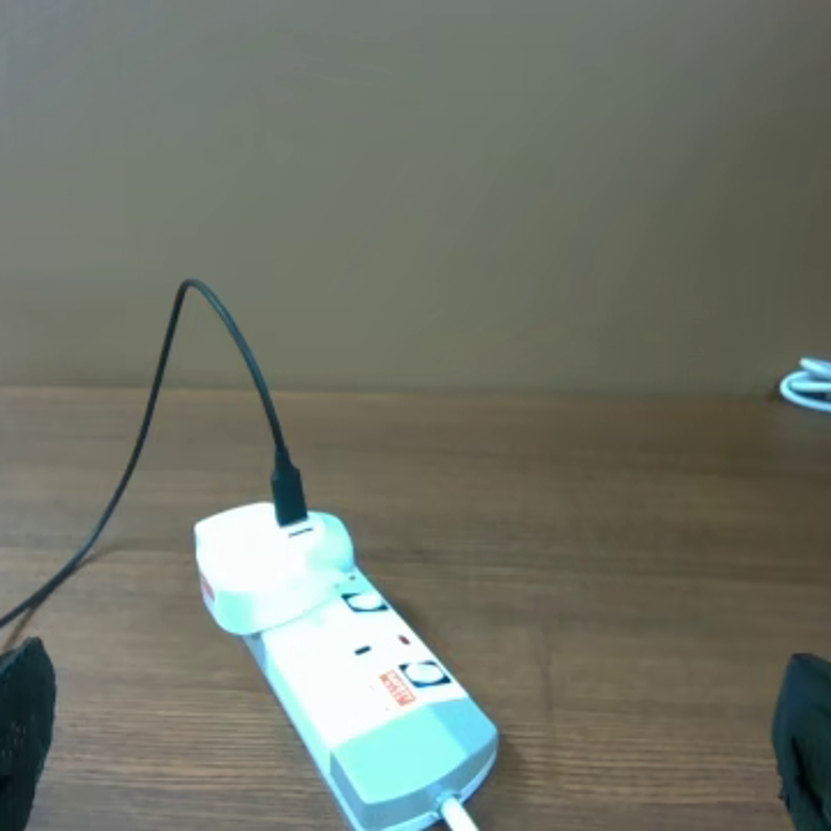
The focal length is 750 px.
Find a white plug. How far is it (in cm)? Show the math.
Position in the image: (275, 566)
Edge pixels: (202, 585), (347, 537)
Apparent size = sqrt((347 - 202)^2 + (585 - 537)^2) = 153 px
Actual size: about 6.8 cm
Distance = focal length * actual size / apparent size = 750 * 6.8 / 153 = 33.3 cm
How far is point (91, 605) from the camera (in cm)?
38.9
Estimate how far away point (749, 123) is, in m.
0.555
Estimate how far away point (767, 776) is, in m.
0.299
